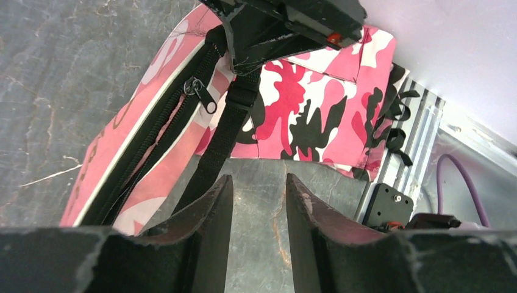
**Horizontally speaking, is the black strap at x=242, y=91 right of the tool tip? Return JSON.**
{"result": false}

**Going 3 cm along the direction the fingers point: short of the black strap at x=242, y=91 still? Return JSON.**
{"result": true}

